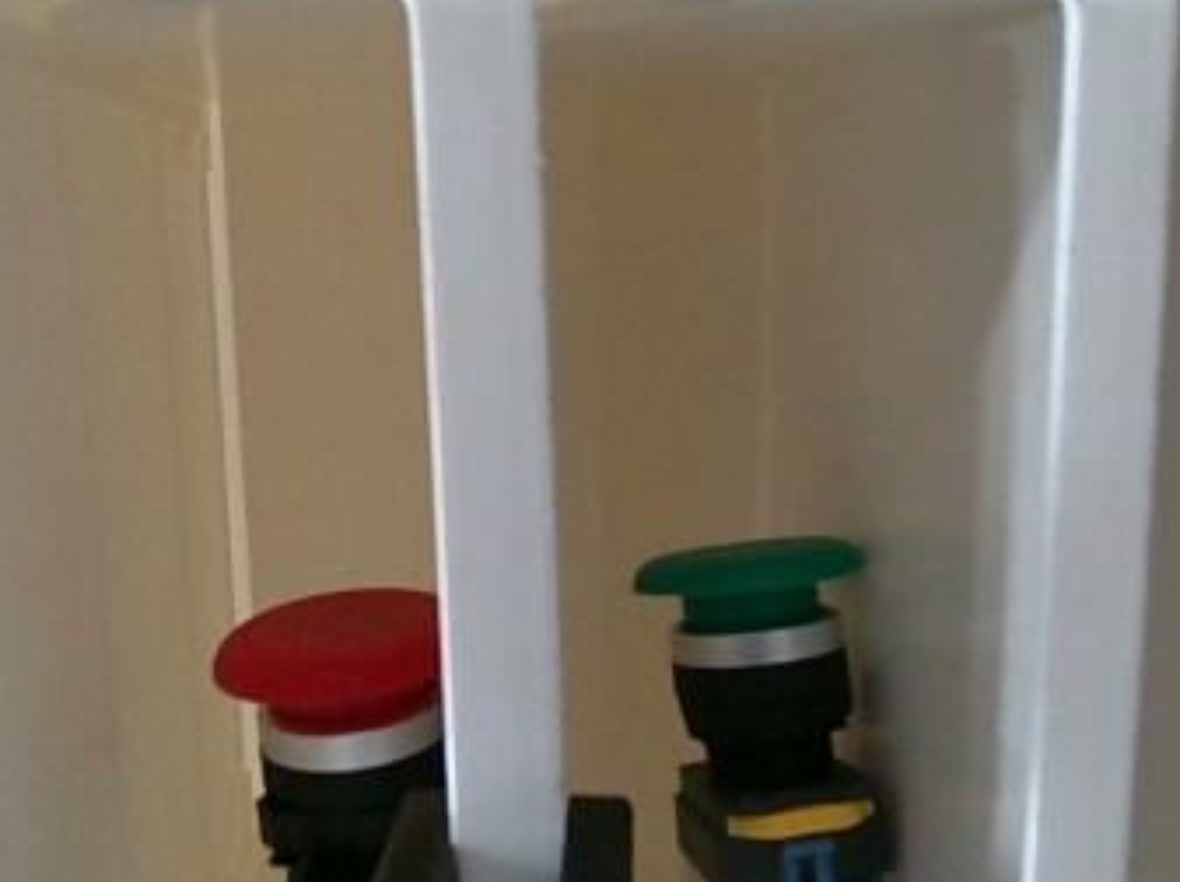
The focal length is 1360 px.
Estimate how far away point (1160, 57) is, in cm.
14.0
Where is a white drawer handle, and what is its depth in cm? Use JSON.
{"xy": [481, 575], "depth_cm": 13.8}
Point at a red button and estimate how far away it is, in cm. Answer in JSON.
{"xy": [334, 726], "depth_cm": 20.5}
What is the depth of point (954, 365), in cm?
18.2
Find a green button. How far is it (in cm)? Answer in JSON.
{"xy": [761, 726], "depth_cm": 22.6}
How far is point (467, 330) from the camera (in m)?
0.13
